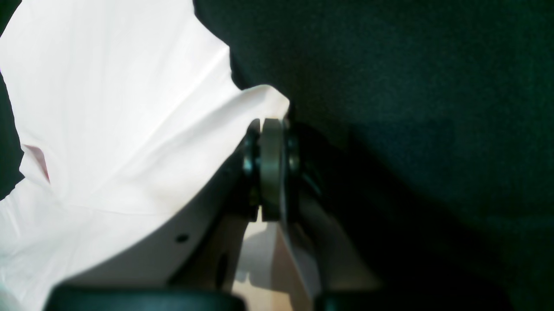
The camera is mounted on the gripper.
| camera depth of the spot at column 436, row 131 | 10.5 cm. |
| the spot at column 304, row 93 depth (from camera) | 11.9 cm. |
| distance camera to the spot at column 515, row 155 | 9.8 cm. |
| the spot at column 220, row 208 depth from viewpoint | 6.8 cm. |
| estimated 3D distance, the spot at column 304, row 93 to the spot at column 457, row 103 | 6.6 cm. |
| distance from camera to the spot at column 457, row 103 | 10.0 cm. |
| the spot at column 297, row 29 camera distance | 11.4 cm. |
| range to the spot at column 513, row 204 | 10.2 cm. |
